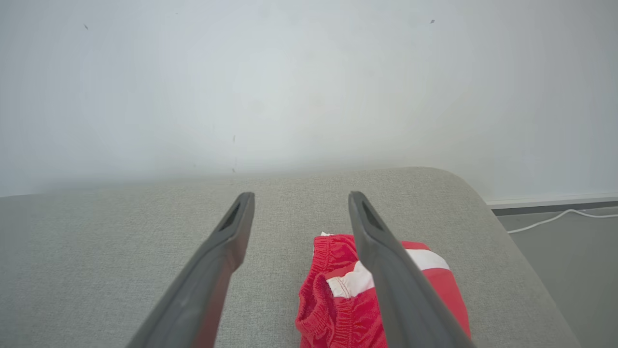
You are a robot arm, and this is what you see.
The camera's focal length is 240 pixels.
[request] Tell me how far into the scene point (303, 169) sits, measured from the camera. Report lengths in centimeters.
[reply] Point (303, 169) sits about 55.9 cm away.
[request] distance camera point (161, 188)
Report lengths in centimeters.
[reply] Point (161, 188) sits about 43.0 cm away.
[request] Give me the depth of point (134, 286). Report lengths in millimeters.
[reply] I'd estimate 280 mm.
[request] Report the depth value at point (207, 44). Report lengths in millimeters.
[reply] Maybe 384 mm.
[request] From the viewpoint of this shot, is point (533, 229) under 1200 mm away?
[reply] Yes.
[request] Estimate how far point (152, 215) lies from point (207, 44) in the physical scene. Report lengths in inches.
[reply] I'd say 11.4 in.
